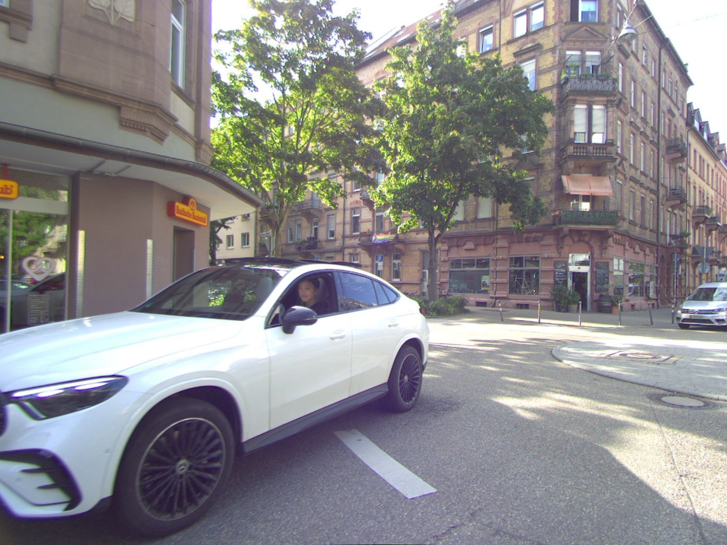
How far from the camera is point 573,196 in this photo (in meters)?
25.1

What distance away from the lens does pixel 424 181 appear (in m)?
21.7

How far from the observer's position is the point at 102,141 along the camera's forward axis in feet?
21.1

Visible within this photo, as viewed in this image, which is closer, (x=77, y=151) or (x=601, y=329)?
(x=77, y=151)

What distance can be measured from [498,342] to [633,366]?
145 inches

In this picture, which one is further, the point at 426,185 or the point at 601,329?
the point at 426,185

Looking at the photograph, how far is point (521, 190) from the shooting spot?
67.3 ft

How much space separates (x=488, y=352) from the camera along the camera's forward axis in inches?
356

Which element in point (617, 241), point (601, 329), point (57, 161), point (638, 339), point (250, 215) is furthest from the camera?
point (250, 215)

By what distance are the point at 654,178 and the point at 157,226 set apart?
34491mm

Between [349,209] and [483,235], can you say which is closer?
[483,235]

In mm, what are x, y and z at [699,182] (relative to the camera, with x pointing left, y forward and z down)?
(-34398, 44130, -8804)

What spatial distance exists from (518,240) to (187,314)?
976 inches

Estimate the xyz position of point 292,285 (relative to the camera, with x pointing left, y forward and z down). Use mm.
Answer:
(589, 3779, 105)

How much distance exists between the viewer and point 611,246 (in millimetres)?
25029

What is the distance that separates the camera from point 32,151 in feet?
21.0

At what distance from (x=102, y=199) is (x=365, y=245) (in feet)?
91.8

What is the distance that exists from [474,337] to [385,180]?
13817 millimetres

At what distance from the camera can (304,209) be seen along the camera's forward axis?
4123 cm

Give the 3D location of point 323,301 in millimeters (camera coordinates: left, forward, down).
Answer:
(402, 4538, 279)

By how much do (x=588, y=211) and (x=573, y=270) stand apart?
19.9ft

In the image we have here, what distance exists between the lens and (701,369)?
6.92 metres

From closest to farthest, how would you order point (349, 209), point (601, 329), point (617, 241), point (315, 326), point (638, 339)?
point (315, 326) < point (638, 339) < point (601, 329) < point (617, 241) < point (349, 209)
